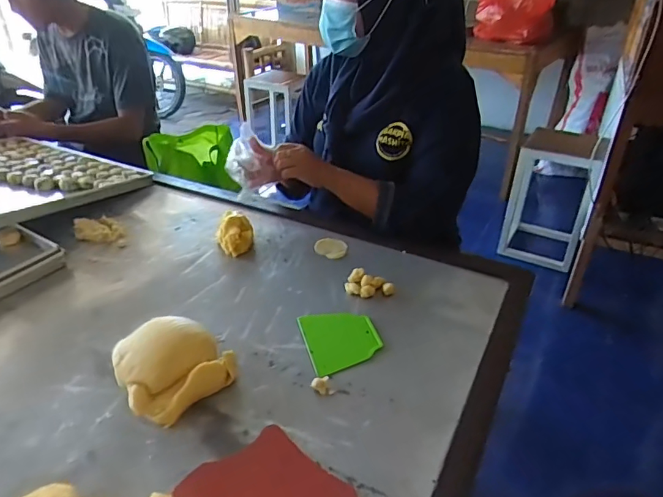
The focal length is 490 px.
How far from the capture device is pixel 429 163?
1.01 metres

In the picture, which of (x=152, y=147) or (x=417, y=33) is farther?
(x=152, y=147)

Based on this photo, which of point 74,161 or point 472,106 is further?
point 74,161

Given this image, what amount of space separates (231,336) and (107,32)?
44.21 inches

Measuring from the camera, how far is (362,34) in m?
0.91

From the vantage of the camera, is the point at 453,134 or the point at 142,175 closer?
the point at 453,134

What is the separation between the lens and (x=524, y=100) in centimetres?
233.6

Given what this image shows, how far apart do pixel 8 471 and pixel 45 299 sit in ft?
1.02

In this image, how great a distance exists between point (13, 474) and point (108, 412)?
10.8 centimetres

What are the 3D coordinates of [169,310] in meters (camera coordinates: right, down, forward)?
(-0.254, 0.097, 0.763)

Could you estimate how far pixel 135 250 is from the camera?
0.90m

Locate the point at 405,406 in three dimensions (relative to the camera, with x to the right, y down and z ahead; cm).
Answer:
(9.2, 19.5, 60.1)

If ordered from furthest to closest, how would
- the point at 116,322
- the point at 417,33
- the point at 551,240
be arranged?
the point at 551,240
the point at 417,33
the point at 116,322

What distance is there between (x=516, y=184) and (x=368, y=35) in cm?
140.2

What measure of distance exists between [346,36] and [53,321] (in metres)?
0.70

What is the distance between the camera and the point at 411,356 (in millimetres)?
683

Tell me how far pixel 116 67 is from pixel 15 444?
3.912 ft

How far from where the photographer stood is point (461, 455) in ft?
1.83

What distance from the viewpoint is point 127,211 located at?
3.298 ft

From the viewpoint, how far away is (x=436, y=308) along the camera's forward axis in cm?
77.1

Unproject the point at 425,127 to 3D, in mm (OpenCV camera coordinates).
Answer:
(189, -244, 975)

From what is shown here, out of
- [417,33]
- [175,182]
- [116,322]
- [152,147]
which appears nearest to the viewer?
[116,322]

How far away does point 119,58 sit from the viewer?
1.43 metres
